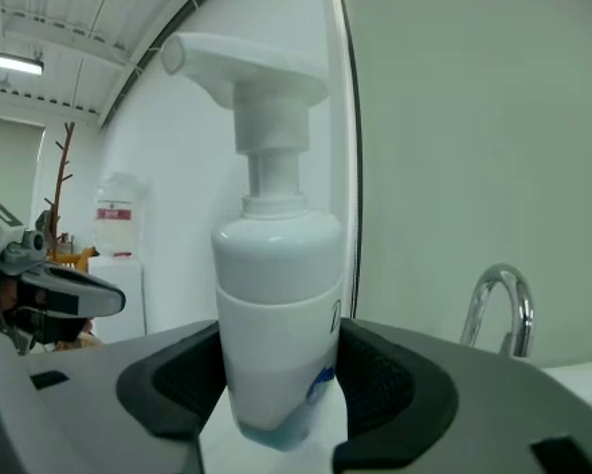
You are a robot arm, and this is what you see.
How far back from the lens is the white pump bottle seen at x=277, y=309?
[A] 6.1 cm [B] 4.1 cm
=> A
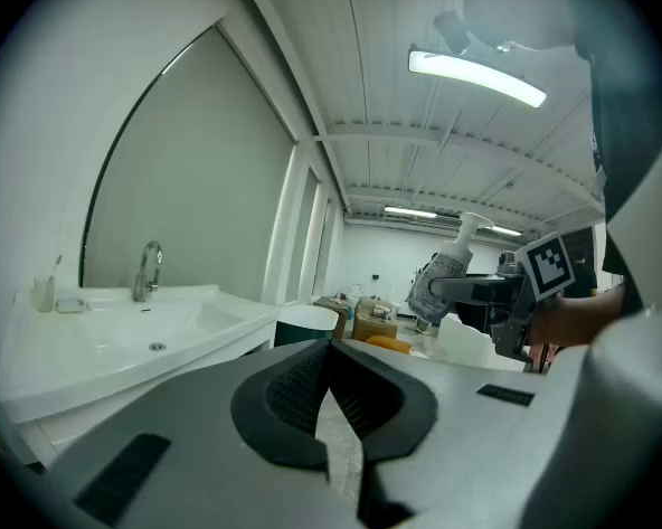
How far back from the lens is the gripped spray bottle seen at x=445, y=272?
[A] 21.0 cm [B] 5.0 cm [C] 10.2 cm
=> A
